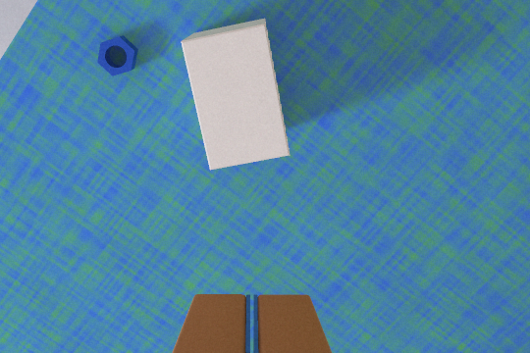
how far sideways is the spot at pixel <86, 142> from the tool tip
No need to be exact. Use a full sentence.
The arm's lateral step to align the jaws with the spot at pixel <86, 142> is 5 in to the left.

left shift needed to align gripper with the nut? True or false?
True

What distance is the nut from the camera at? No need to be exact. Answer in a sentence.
The distance between the camera and the nut comes out to 18 in.

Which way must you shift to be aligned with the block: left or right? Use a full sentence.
From the hand's current position, the block is to the left.

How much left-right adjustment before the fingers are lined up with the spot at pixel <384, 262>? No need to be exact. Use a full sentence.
To line the gripper up with the spot at pixel <384, 262>, it needs to move 4 in to the right.

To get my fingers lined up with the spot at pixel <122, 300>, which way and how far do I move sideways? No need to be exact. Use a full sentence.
In the left-right direction, the spot at pixel <122, 300> is displaced from the claw by 4 in to the left.

